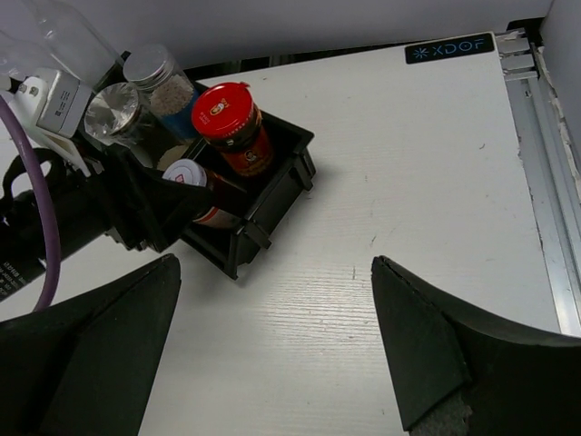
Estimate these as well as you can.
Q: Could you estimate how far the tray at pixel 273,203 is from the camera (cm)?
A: The depth of the tray at pixel 273,203 is 39.8 cm.
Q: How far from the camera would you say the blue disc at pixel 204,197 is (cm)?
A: This image doesn't seem to have a blue disc in it.
